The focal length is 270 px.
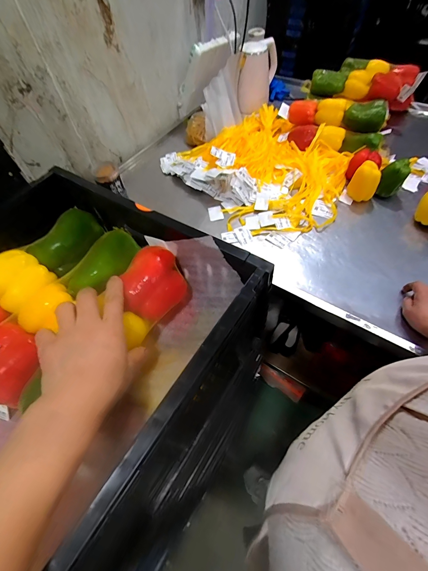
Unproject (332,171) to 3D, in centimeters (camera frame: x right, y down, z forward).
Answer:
(37.2, -36.1, 86.6)

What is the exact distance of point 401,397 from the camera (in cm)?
23.5

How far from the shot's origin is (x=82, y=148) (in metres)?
0.878

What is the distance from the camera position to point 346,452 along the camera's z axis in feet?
0.710

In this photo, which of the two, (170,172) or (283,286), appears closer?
(283,286)

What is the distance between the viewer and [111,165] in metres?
0.873

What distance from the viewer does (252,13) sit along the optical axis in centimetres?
128.6

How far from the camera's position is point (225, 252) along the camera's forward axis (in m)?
0.318

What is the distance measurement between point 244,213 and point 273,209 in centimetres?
8.7

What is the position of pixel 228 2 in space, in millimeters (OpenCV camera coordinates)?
(52, -1012, 983)

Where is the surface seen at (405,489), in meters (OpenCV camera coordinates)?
(0.118, 0.126, 0.169)

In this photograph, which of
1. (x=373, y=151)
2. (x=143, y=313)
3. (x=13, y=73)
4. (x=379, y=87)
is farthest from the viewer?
(x=379, y=87)

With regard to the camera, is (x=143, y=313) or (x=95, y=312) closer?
(x=95, y=312)

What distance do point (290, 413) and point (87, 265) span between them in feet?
3.803

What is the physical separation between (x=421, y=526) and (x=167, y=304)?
31.2 centimetres

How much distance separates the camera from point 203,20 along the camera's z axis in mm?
998

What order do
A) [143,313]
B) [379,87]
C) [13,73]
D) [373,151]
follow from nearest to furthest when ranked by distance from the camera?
[143,313] → [13,73] → [373,151] → [379,87]

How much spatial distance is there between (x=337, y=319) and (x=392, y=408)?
41.7cm

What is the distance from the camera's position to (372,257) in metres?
0.729

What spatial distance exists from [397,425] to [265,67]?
1.238 metres

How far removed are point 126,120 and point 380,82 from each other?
0.874 meters

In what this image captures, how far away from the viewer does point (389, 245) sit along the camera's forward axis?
74.8cm

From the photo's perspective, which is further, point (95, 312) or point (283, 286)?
point (283, 286)
